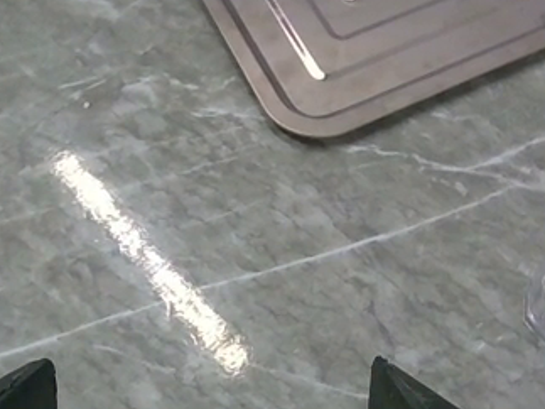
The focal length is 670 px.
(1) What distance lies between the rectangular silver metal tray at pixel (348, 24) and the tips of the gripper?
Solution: about 34cm
